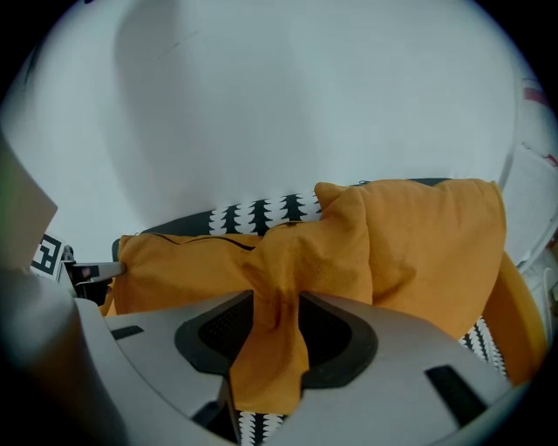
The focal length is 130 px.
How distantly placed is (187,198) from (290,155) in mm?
217

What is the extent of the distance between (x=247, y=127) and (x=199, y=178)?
123 millimetres

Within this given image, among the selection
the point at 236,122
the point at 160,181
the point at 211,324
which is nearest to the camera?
the point at 211,324

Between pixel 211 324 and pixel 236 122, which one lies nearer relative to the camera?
pixel 211 324

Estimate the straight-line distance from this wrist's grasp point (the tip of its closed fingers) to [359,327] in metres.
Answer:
0.075

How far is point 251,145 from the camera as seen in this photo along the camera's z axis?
17.7cm

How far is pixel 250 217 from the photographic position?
218 millimetres

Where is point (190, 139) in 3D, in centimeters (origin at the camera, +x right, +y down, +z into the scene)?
(-14.4, -14.2, 16.7)

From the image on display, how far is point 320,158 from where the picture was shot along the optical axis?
0.183m

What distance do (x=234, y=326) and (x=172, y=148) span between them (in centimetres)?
27.8

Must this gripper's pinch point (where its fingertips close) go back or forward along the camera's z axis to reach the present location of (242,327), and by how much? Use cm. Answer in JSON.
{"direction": "back", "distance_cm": 2.4}

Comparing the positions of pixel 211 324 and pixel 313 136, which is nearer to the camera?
pixel 211 324

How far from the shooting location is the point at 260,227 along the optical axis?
20.6cm

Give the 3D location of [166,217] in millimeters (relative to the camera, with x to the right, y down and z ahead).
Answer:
(-276, -23, 266)

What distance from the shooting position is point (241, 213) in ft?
0.735

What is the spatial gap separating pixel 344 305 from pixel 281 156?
197mm

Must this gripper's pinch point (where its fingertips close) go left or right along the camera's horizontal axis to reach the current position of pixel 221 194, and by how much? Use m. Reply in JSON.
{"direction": "left", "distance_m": 0.098}

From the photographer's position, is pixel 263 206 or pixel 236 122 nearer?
pixel 236 122

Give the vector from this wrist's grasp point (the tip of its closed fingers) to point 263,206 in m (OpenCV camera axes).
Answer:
(-0.019, -0.088, 0.114)

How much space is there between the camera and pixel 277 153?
0.183 meters

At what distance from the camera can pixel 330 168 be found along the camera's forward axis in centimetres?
19.1

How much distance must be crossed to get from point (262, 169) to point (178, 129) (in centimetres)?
16.2

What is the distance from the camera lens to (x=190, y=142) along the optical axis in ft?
0.556

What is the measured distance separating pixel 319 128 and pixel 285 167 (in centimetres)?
7.7

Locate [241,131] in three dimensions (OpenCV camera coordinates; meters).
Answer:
(-0.055, -0.140, 0.163)

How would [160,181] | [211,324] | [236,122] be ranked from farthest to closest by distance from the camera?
1. [160,181]
2. [236,122]
3. [211,324]

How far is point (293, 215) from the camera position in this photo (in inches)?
7.92
